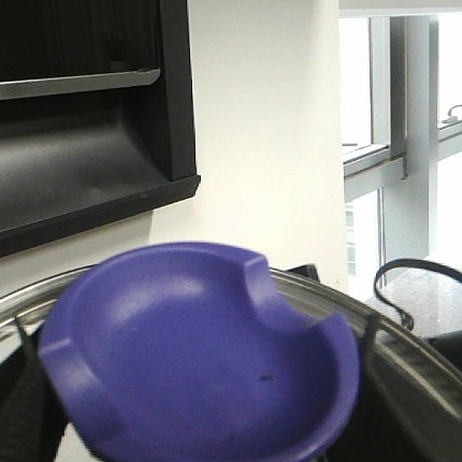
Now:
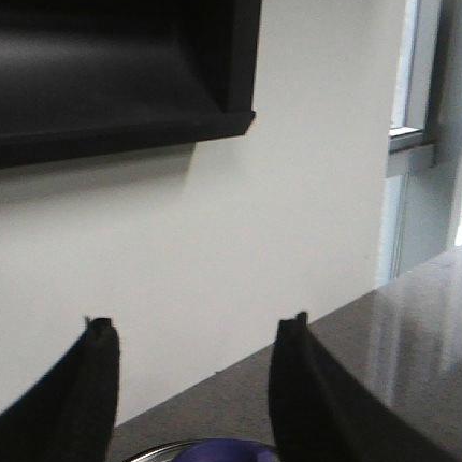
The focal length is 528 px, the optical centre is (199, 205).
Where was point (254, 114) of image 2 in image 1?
[199, 177]
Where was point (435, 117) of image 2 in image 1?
[401, 132]
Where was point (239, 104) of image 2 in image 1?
[182, 172]
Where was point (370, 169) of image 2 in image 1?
[328, 201]
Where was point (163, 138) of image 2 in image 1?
[116, 214]
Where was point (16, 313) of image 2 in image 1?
hidden
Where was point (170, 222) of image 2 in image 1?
hidden
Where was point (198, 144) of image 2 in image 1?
[154, 210]
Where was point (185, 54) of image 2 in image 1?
[130, 134]
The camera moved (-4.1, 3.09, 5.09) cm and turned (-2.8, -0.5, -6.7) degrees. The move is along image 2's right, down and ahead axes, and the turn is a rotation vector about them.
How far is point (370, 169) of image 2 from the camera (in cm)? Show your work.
In image 1: (328, 201)
Lens distortion: small
Corrected for the turn = (328, 201) rotated by (2.8, 0.5, 6.7) degrees = (334, 191)
Disparity in x = 334 - 370 = -36 px
Pixels from centre = 334 - 199 = 135 px
Depth = (focal length * move right - pixels from centre * move ahead) / disparity = (528 * (-4.1) - 135 * 5.09) / (-36) = (-2164.8 - 687.15) / (-36) = -2851.95 / (-36) = 79.2 cm
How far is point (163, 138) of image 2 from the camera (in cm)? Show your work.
In image 1: (116, 214)
Lens distortion: small
Corrected for the turn = (116, 214) rotated by (2.8, 0.5, 6.7) degrees = (122, 179)
Disparity in x = 122 - 163 = -41 px
Pixels from centre = 122 - 199 = -77 px
Depth = (focal length * move right - pixels from centre * move ahead) / disparity = (528 * (-4.1) - (-77) * 5.09) / (-41) = (-2164.8 - (-391.93)) / (-41) = -1772.87 / (-41) = 43.2 cm
